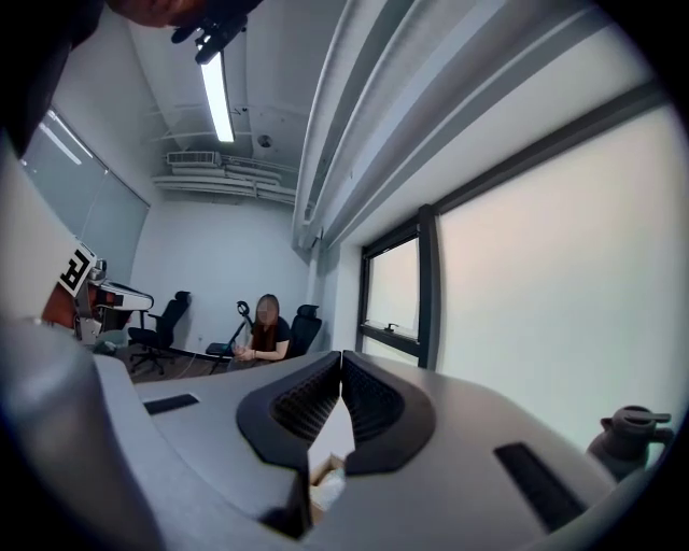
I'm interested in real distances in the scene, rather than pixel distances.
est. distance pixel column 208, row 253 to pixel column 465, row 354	3.22 metres
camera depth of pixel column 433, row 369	0.77 metres
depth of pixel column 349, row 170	0.95 metres
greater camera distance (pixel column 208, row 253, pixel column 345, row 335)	pixel column 208, row 253
